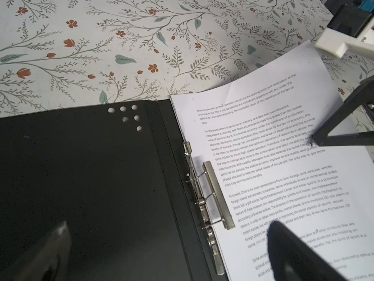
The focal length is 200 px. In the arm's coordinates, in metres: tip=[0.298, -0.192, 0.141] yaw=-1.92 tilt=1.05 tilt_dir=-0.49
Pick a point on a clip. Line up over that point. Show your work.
Clip: at (216, 193)
Spot straight below the gripper: (136, 246)
Gap right in the picture: about 0.081 m
Gap up in the picture: about 0.046 m
Picture right, in the arm's axes = (cos(yaw), sin(yaw)) = (cos(-1.92), sin(-1.92)) = (-0.342, -0.940)
Picture up, in the arm's axes = (-sin(yaw), cos(yaw)) = (0.940, -0.342)
Move = gap right * picture right + gap up * picture up = 0.081 * (-0.342, -0.940) + 0.046 * (0.940, -0.342) = (0.016, -0.092) m
Target = tip + move = (0.298, -0.192) + (0.016, -0.092) = (0.314, -0.284) m
Length of the move = sqrt(0.016^2 + (-0.092)^2) = 0.093 m
Lined up before the move (within 0.02 m)? 0.093 >= 0.02, so no
